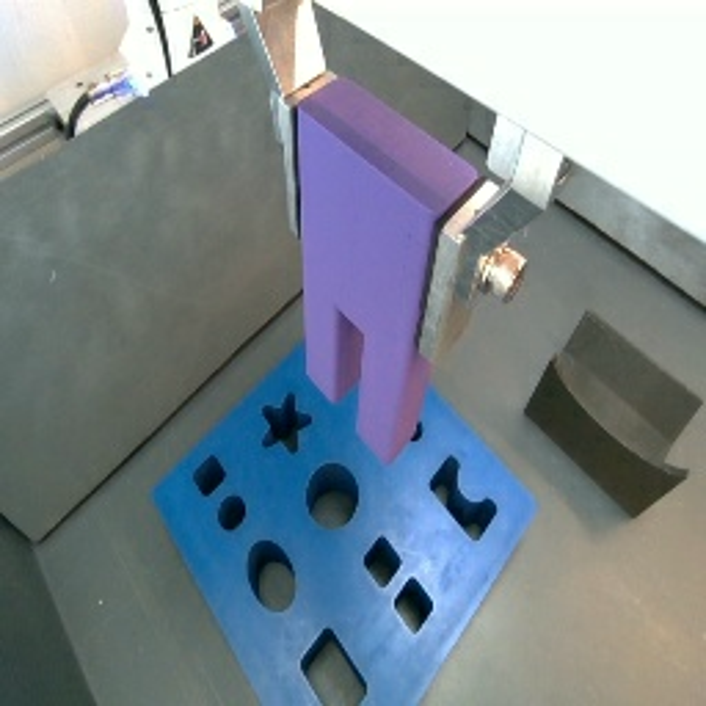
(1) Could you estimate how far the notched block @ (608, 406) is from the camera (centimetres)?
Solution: 43.4 centimetres
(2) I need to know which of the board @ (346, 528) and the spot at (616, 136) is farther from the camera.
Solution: the board @ (346, 528)
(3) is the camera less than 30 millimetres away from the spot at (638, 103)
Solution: no
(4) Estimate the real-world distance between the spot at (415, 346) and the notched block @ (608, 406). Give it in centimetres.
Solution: 38.4 centimetres
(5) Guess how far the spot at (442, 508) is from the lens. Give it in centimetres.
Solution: 34.5 centimetres
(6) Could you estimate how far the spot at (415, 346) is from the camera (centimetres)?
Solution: 14.0 centimetres
